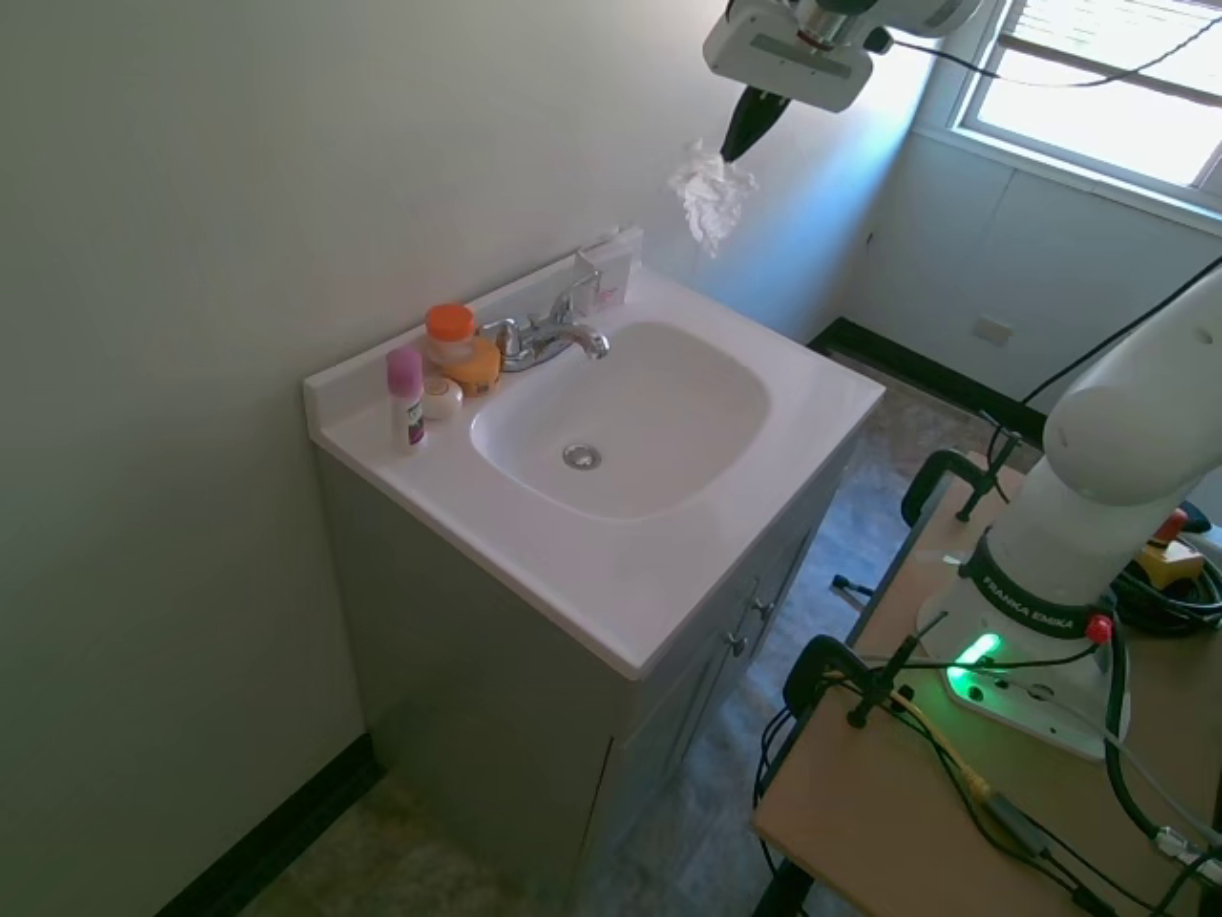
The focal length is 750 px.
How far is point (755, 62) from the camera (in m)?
0.78
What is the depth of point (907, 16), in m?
0.65
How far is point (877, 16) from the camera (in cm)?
64.6
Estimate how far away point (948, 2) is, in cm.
64.9
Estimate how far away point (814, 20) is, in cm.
74.2
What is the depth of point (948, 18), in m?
0.67
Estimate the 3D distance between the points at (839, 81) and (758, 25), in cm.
13.5
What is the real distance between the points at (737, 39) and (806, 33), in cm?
7.3
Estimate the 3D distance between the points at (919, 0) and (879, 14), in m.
0.03
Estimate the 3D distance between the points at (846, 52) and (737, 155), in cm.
15.5
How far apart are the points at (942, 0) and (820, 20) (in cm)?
13.0
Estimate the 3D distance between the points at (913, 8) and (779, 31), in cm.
15.5
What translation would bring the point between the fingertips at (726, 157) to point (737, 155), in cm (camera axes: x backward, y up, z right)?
1.2, -0.3, 1.2
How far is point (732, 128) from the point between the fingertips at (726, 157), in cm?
3.7
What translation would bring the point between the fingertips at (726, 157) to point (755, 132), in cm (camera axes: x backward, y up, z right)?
3.4, 1.5, 2.8
